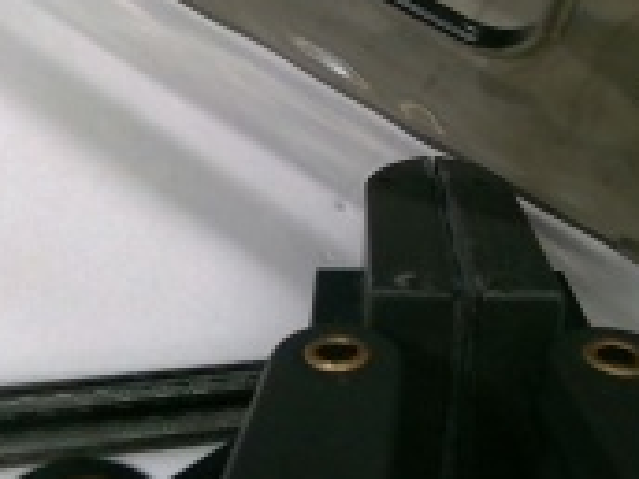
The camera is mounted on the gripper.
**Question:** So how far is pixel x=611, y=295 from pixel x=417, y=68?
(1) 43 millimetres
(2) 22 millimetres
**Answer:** (1)

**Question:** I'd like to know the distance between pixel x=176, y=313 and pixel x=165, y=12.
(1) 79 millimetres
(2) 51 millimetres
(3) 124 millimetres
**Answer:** (2)

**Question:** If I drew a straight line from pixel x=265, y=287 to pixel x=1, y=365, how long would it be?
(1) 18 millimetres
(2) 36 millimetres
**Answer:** (2)

